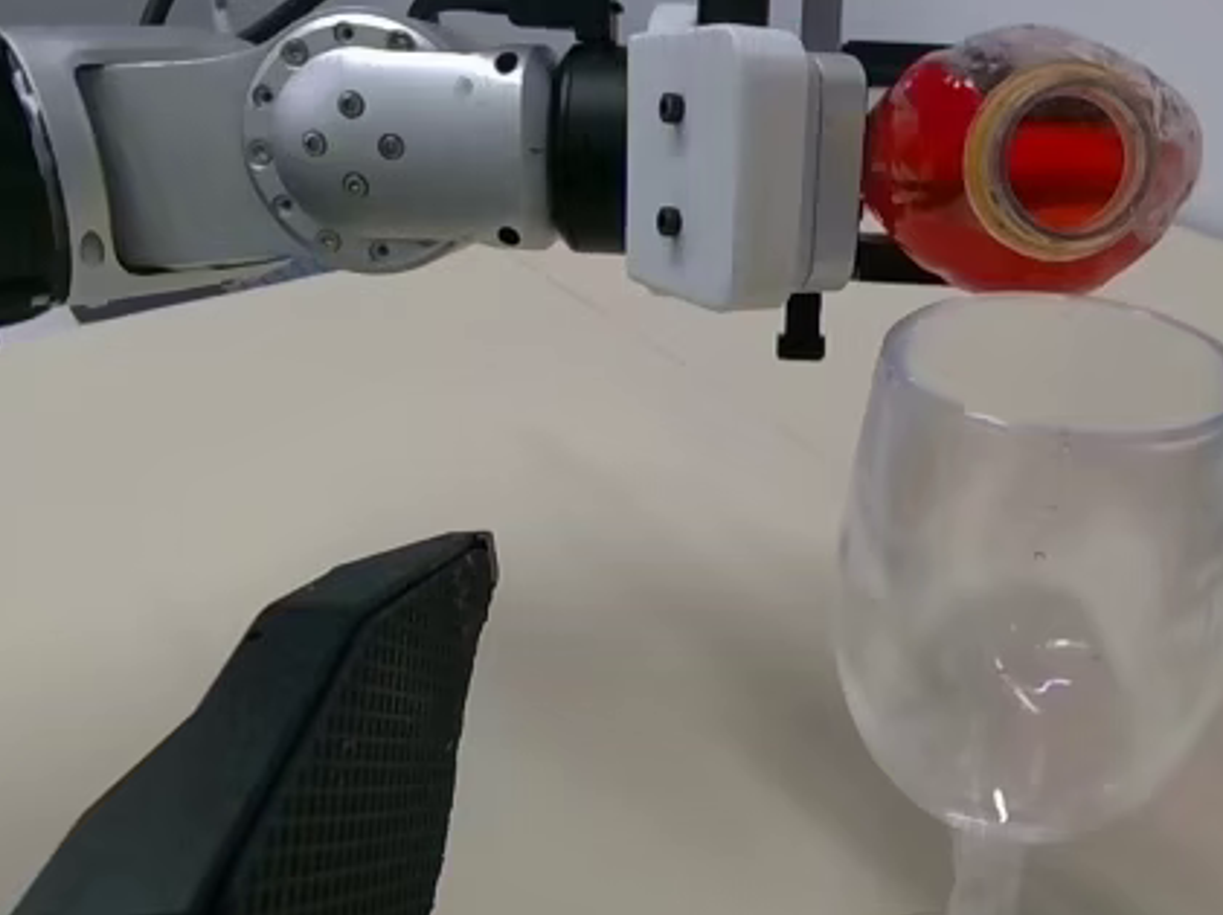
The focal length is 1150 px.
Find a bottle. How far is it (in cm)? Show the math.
Pixel: (1026, 161)
Edges: (867, 153), (1198, 165)
Span in the image = sqrt((1198 - 867)**2 + (165 - 153)**2) = 331 px
Actual span ~ 6.3 cm
Depth = focal length * actual span / span in the image = 1150 * 6.3 / 331 = 21.9 cm
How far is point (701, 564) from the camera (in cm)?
43.3
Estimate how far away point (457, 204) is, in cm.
25.5
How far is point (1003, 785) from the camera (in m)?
0.194
